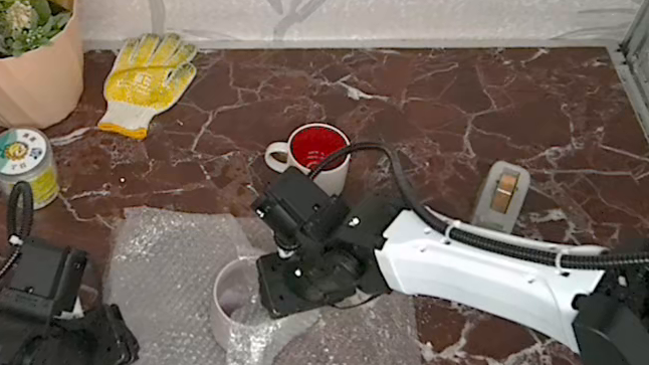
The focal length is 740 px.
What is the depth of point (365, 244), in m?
0.63
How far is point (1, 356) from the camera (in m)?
0.57
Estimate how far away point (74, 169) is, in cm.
107.8
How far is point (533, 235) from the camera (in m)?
1.01
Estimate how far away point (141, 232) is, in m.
0.98
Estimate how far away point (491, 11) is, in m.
1.23
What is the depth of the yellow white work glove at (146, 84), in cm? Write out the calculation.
Endpoints: (110, 70), (181, 98)
Actual size ≈ 12.6 cm
Size in pixels = √((181 − 110)² + (98 − 70)²) = 76 px
Distance from the camera = focal length × actual size / size in pixels = 740 × 12.6 / 76 = 122.7 cm
